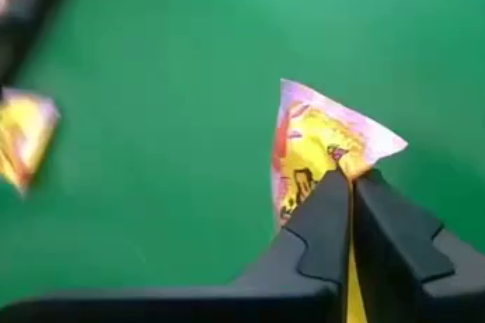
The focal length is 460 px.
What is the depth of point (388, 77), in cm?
21.0
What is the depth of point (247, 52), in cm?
26.6
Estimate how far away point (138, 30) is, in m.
0.339
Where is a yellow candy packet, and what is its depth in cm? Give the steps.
Location: (24, 115)
Opposite edges: (2, 174), (34, 95)
Size in the image = √((34 − 2)² + (174 − 95)²) = 85 px
True size ≈ 7.6 cm
Depth = focal length × true size ÷ size in the image = 460 × 7.6 ÷ 85 = 41.1 cm
